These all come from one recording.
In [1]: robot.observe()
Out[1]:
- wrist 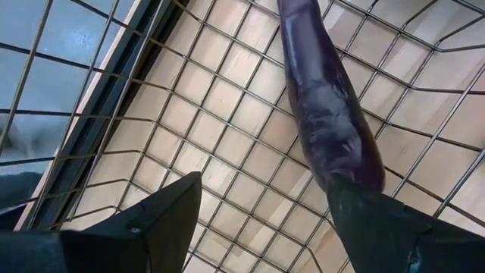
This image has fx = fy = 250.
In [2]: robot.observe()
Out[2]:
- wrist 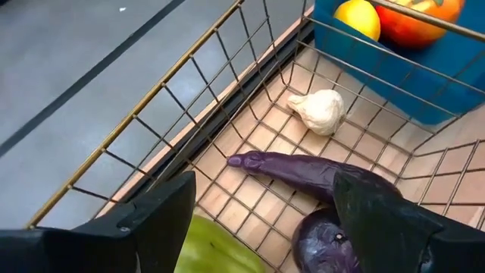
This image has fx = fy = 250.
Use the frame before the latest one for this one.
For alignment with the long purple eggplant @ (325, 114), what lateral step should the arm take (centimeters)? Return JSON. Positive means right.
{"right_cm": 3.6}
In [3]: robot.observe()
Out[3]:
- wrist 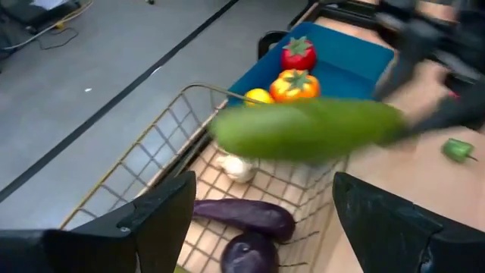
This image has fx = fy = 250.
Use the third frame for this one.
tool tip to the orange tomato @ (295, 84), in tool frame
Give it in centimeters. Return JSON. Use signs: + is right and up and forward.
{"right_cm": 7.1, "up_cm": 0.3, "forward_cm": 30.5}
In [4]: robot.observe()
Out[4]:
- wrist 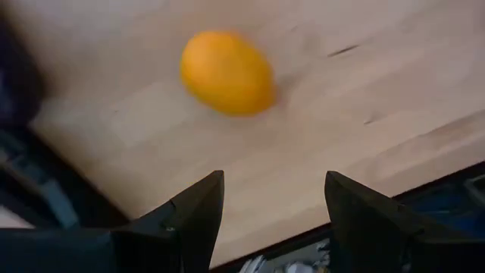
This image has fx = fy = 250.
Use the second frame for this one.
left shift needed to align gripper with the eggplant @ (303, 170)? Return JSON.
{"estimate": false}
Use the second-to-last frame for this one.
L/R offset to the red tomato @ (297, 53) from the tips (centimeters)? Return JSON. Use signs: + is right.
{"right_cm": 8.5}
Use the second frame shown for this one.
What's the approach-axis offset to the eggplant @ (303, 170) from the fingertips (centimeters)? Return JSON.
{"estimate_cm": 10.1}
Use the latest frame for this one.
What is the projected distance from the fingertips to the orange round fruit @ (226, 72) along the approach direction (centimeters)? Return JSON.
{"estimate_cm": 8.5}
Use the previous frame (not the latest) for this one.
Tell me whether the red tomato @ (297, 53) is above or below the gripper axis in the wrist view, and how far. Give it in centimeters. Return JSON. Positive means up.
{"up_cm": 5.0}
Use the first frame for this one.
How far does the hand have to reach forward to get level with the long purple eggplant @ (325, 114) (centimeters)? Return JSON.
{"estimate_cm": 3.9}
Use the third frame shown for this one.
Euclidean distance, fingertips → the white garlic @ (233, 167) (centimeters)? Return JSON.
{"estimate_cm": 23.9}
